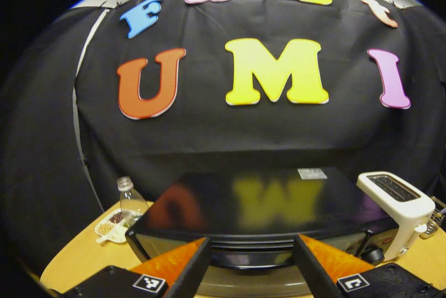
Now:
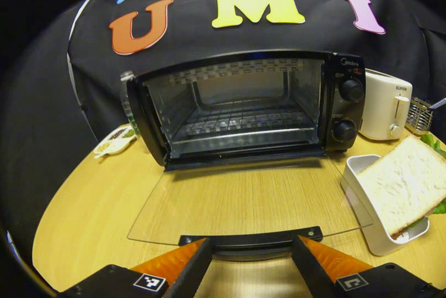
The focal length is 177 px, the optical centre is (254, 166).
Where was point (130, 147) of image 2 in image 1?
hidden
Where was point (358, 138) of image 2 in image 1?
hidden
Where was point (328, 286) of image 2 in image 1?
on the gripper
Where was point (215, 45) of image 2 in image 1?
[228, 129]
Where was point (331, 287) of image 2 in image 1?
on the gripper
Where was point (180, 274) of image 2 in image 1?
on the gripper
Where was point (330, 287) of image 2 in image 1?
on the gripper
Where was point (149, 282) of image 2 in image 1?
on the gripper
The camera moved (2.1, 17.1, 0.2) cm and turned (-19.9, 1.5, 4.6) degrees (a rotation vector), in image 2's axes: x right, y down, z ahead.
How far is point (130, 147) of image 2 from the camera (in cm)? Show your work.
Same point in image 1: hidden, so can't triangulate
Estimated depth ≈ 37.7 cm
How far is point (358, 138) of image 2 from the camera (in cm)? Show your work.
Same point in image 1: hidden, so can't triangulate
Estimated depth ≈ 31.8 cm
